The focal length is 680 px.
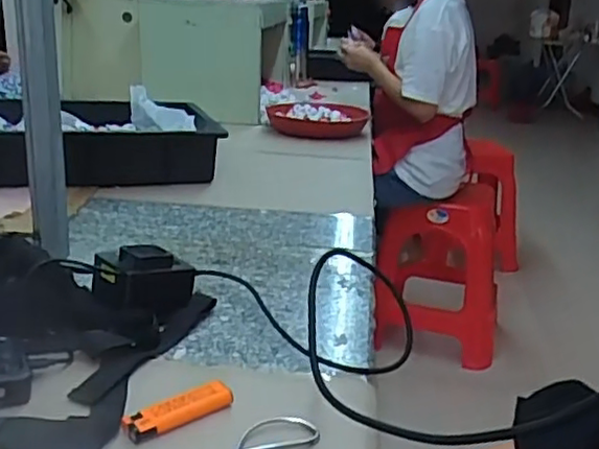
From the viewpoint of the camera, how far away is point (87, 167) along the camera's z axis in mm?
1080

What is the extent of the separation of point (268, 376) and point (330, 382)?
0.176 feet

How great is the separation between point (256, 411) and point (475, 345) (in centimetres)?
171.1

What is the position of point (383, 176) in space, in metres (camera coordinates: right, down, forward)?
(0.241, -0.137, 1.945)

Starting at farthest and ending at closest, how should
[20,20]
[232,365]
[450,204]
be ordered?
[450,204] → [20,20] → [232,365]

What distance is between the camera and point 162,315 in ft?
2.119

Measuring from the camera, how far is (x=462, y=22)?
1912 mm

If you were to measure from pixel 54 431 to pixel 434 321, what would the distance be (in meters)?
1.768

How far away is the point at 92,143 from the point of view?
106.9cm

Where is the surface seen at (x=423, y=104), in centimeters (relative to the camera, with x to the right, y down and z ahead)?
(34.5, -33.2, 186.8)

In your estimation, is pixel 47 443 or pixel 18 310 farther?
pixel 18 310

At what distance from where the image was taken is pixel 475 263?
208.4 centimetres

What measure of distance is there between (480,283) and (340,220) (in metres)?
1.224

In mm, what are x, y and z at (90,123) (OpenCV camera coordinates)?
(-396, -191, 1281)

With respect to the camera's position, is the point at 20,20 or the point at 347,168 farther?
the point at 347,168

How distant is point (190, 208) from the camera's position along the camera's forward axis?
1033mm

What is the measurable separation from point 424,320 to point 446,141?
22.15 inches

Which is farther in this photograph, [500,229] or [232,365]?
[500,229]

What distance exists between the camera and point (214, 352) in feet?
2.000

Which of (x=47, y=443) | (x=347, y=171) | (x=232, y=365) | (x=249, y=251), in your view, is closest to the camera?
(x=47, y=443)

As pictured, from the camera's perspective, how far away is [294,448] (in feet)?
1.567

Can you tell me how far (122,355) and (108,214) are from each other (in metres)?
0.463

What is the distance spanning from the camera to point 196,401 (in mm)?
512
